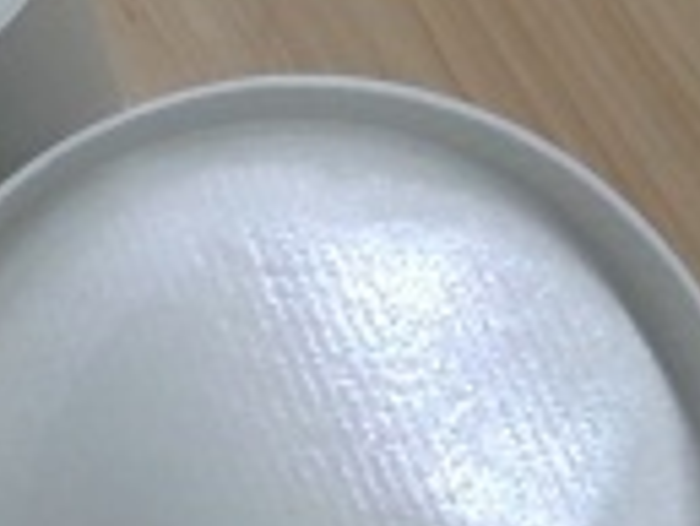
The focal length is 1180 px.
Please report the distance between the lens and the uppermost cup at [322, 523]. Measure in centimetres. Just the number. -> 7.3
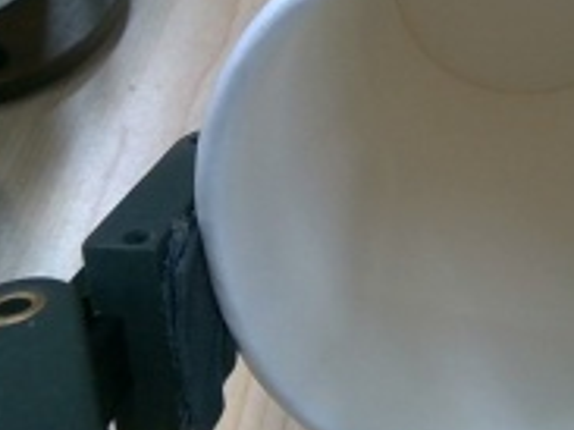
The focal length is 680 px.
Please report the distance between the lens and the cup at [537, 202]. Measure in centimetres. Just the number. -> 11.5
